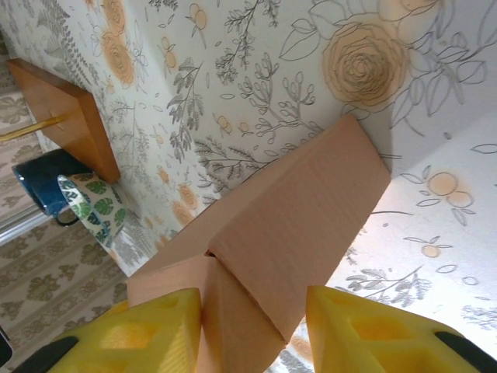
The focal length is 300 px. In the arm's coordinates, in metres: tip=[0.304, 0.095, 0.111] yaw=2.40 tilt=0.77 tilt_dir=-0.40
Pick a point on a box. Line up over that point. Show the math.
Box: pixel (275, 238)
Going straight down, the gripper lands at: (254, 301)
Gap right in the image ≈ -0.007 m (measured parallel to the ground, though from here the point appears right of the landing spot)
Gap up in the image ≈ 0.007 m
Image right, in the arm's axes = (cos(yaw), sin(yaw)) = (cos(2.40), sin(2.40)) = (-0.737, 0.675)
Image up, in the arm's axes = (-sin(yaw), cos(yaw)) = (-0.675, -0.737)
Move = gap right × image right + gap up × image up = -0.007 × (-0.737, 0.675) + 0.007 × (-0.675, -0.737) = (0.000, -0.010) m
New position = tip + move = (0.304, 0.095) + (0.000, -0.010) = (0.304, 0.085) m
Distance to move = √(0.000² + (-0.010)²) = 0.010 m
Lined up before moving (within 0.02 m)? 0.010 < 0.02, so yes
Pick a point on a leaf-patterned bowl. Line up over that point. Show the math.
Leaf-patterned bowl: pixel (94, 200)
Going straight down, the gripper lands at: (254, 301)
Gap right in the image ≈ -0.312 m
Gap up in the image ≈ -0.163 m (measured parallel to the ground, though from here the point appears above the landing spot)
Image right, in the arm's axes = (cos(yaw), sin(yaw)) = (cos(2.40), sin(2.40)) = (-0.737, 0.675)
Image up, in the arm's axes = (-sin(yaw), cos(yaw)) = (-0.675, -0.737)
Move = gap right × image right + gap up × image up = -0.312 × (-0.737, 0.675) + (-0.163) × (-0.675, -0.737) = (0.340, -0.090) m
New position = tip + move = (0.304, 0.095) + (0.340, -0.090) = (0.644, 0.005) m
Distance to move = √(0.340² + (-0.090)²) = 0.352 m
Lined up before moving (within 0.02 m)? 0.352 ≥ 0.02, so no
